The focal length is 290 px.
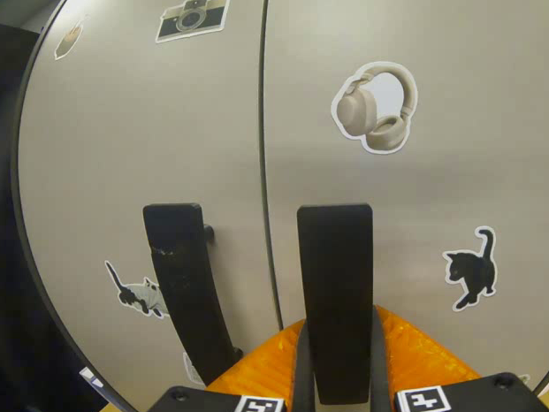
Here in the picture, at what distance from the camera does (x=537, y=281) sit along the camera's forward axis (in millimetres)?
128

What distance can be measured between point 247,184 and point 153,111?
0.08 meters

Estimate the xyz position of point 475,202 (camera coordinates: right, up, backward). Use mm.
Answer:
(113, 2, -131)

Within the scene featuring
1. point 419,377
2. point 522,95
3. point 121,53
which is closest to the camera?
point 419,377

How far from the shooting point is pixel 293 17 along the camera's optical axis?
0.435 feet

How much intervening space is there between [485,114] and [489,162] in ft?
0.11

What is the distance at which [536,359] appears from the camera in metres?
0.14

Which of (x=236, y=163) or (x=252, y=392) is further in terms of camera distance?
(x=236, y=163)

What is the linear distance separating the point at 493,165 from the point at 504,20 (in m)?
0.12

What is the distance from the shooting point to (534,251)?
12.6 cm

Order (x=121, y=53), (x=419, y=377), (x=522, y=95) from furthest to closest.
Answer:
1. (x=121, y=53)
2. (x=522, y=95)
3. (x=419, y=377)

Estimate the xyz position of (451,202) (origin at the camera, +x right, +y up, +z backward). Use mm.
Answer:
(97, 2, -134)

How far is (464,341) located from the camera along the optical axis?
0.15m

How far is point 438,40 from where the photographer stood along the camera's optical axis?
0.12 m

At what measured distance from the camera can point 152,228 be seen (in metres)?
0.12

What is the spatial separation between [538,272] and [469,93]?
0.489 ft

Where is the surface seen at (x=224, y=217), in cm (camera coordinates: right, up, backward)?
(-2.8, -0.8, -16.0)

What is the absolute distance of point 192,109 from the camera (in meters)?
0.15

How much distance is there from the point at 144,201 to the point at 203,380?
13.2 centimetres

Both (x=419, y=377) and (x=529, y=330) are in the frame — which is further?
(x=529, y=330)

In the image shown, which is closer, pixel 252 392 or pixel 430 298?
pixel 252 392

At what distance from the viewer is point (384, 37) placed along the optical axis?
12.5 cm

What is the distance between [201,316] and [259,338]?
6.1 centimetres
